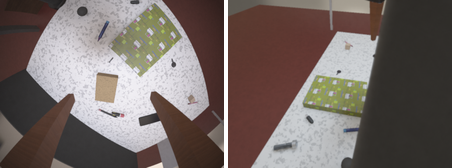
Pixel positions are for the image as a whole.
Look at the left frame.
Q1. depth of the ball at (x=82, y=11)
Give it in cm. Answer in a sentence.
A1. The ball at (x=82, y=11) is at a depth of 26 cm.

Q2. How far from the plug at (x=135, y=2) is the key at (x=173, y=63)? Give it in cm. Answer in a sentence.
A2. The distance separating the key at (x=173, y=63) and the plug at (x=135, y=2) is roughly 29 cm.

Q3. distance from camera to the spot at (x=84, y=110)? Give it in cm. Answer in a sentence.
A3. The distance from the camera to the spot at (x=84, y=110) is 49 cm.

Q4. Say whether the plug at (x=135, y=2) is located less than 21 cm from the camera that shot this. Yes or no?
A4. no

Q5. Report the depth difference of the box at (x=106, y=87) with respect to the book at (x=146, y=39). Give it in cm. Answer in a sentence.
A5. In this image, the box at (x=106, y=87) is behind the book at (x=146, y=39) by roughly 8 cm.

Q6. Depth estimate for the spot at (x=99, y=78), please. Give it in cm. Answer in a sentence.
A6. The spot at (x=99, y=78) sits 37 cm from the camera.

Q7. How far is the spot at (x=124, y=132) to the book at (x=146, y=39)? Give it in cm. Answer in a sentence.
A7. The distance of the spot at (x=124, y=132) from the book at (x=146, y=39) is about 52 cm.

Q8. Check whether the distance from the camera to the key at (x=173, y=63) exceeds 71 cm. Yes or no?
A8. no

